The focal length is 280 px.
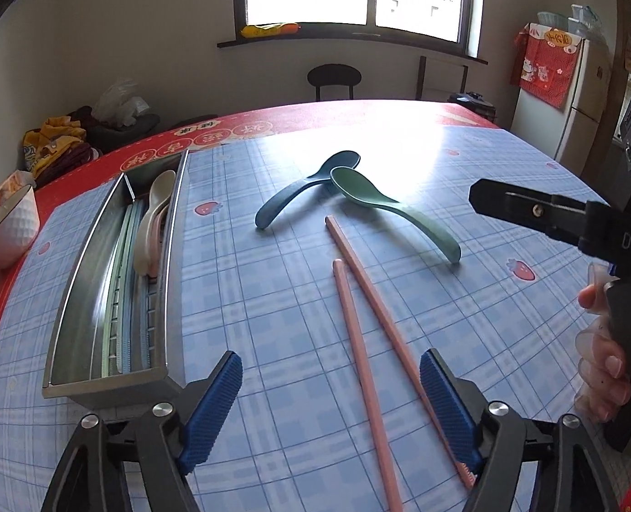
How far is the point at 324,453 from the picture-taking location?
11.3 centimetres

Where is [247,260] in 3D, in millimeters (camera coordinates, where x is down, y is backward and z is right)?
(3, -212, -52)

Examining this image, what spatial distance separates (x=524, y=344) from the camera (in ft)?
0.48

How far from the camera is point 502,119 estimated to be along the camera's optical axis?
1.56 metres

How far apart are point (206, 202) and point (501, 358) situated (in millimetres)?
297

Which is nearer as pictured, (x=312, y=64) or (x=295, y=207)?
(x=295, y=207)

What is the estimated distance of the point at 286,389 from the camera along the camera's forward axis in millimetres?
140

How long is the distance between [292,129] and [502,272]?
0.38m

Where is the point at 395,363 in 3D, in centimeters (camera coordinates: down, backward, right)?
(6.1, -14.8, 4.5)

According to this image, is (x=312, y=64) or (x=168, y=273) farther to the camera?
(x=312, y=64)

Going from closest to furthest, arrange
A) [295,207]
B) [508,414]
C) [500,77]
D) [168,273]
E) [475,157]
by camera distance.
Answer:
[508,414] < [168,273] < [295,207] < [475,157] < [500,77]

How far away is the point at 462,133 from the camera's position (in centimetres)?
45.6

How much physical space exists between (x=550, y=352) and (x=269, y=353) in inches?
7.69

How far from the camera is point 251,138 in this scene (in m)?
0.42

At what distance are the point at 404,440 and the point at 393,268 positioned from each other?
123 mm

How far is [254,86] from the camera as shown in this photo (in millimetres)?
1090

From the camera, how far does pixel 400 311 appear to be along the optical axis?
0.17 m

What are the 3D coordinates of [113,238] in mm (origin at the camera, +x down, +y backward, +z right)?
(-22, -233, -207)

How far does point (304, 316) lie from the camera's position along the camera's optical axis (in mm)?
174

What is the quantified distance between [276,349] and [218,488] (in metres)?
0.09

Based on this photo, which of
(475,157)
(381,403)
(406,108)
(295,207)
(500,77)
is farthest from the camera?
(500,77)

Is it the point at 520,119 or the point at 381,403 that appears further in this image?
the point at 520,119

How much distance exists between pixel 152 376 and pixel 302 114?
0.53 m
